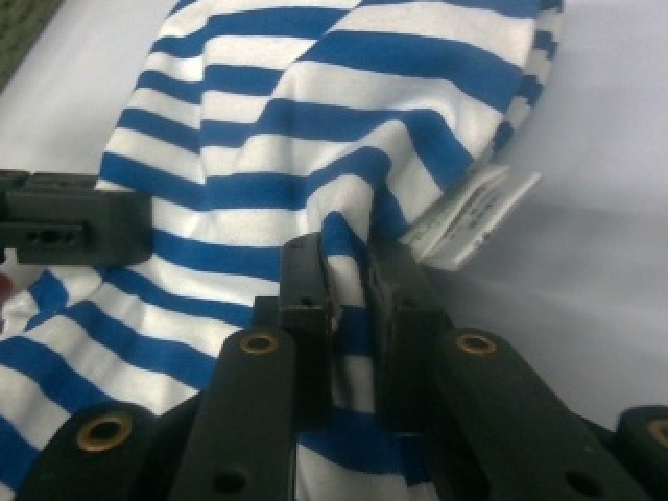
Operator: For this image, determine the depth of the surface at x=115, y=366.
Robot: 11.7cm.
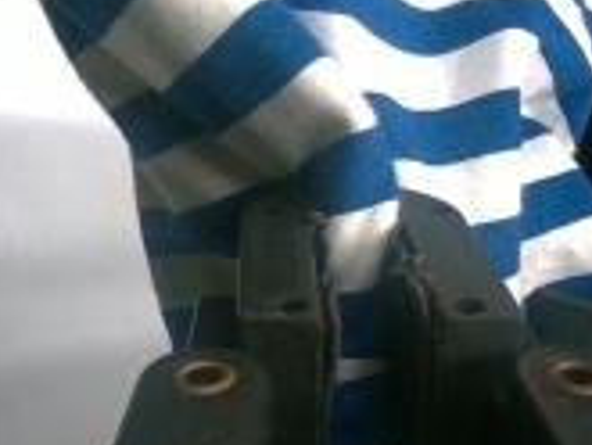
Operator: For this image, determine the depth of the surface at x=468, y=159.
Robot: 13.2cm.
